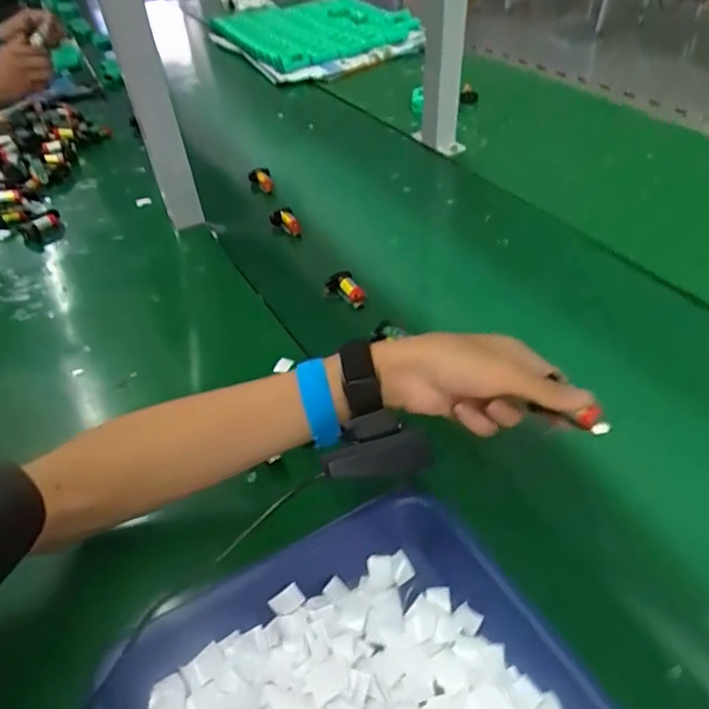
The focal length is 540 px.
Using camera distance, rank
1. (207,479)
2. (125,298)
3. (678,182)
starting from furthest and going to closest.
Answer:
(678,182)
(125,298)
(207,479)

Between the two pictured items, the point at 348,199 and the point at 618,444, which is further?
the point at 348,199

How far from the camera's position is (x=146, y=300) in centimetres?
63.1

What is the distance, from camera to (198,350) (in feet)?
2.178

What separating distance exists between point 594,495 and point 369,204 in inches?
27.08

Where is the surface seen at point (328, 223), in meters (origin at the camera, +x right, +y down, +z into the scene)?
(-0.053, -0.269, 1.110)

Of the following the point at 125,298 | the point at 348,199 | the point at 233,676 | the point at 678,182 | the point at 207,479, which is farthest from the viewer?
the point at 348,199

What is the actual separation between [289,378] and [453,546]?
0.169 m

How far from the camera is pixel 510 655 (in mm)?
338

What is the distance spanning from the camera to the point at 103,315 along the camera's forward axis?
626 millimetres

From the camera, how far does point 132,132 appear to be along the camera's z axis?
1073 mm

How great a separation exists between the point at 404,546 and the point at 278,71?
1167mm

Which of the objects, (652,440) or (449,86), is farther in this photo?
(449,86)

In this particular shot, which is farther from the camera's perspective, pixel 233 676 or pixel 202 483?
pixel 202 483

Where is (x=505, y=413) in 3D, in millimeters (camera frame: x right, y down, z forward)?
(109, 43, 390)

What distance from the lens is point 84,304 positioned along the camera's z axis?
610 mm

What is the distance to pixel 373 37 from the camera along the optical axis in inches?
53.61

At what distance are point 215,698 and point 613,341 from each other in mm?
582

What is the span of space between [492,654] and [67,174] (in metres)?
0.863

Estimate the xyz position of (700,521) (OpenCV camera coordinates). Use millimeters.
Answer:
(420, 202, 655)

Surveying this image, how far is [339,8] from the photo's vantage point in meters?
1.517

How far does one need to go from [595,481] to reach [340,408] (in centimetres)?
45.9

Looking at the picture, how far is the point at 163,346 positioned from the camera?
65.3cm
